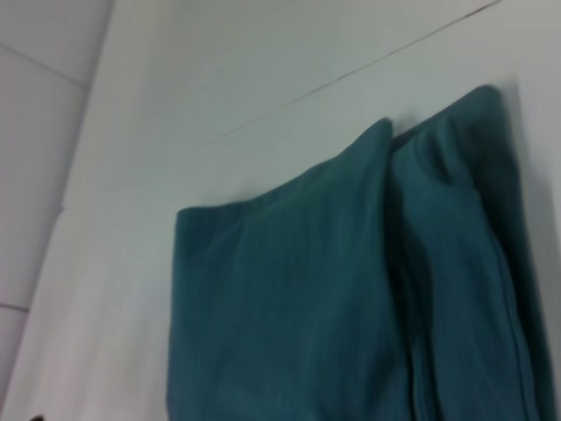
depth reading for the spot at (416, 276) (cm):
28.9
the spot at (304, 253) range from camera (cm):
36.3
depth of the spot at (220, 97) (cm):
56.2
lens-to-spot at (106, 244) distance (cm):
66.4
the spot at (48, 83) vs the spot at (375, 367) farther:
spot at (48, 83)
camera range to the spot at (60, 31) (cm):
91.5
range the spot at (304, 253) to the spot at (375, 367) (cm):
10.2
